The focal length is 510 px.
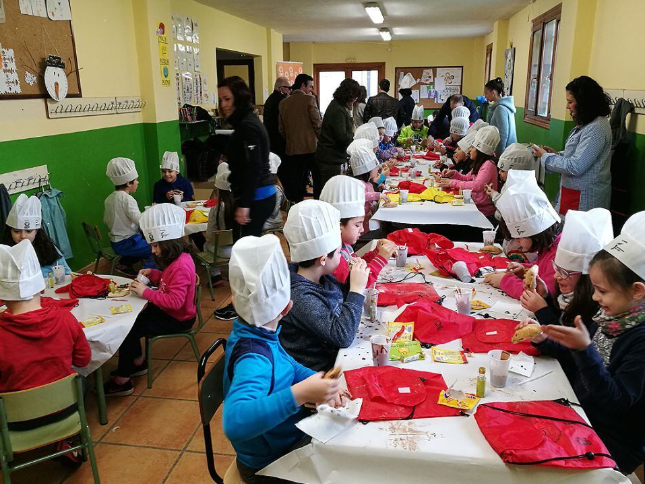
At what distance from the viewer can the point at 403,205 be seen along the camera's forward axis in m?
4.61

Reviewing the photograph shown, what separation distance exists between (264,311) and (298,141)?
18.1 ft

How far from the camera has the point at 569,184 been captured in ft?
14.8

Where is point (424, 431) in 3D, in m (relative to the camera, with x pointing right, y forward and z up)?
(0.31, 1.58, -0.58)

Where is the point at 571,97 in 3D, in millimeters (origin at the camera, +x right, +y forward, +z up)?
(2103, 4349, 1219)

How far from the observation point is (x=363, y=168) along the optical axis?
486 centimetres

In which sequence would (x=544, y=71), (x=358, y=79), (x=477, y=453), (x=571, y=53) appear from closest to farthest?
(x=477, y=453), (x=571, y=53), (x=544, y=71), (x=358, y=79)

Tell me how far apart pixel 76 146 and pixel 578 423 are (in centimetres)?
523

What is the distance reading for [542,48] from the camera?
27.7 ft

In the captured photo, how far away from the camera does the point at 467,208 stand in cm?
448

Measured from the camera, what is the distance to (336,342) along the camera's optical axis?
209 cm

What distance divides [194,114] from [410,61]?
961 centimetres

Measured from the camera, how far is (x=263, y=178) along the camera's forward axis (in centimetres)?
387

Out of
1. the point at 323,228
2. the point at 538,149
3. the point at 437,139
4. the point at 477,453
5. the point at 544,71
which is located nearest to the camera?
the point at 477,453

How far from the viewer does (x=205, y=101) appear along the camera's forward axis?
8684mm

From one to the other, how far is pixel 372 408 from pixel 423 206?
3082 mm

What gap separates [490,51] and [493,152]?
9.83m

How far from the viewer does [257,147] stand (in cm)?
373

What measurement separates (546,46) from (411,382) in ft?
26.7

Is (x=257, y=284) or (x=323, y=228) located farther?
(x=323, y=228)

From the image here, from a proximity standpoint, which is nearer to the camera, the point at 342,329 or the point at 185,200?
the point at 342,329

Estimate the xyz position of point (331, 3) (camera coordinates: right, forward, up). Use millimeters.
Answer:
(157, 8588, 3986)

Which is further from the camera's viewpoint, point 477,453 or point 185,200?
point 185,200
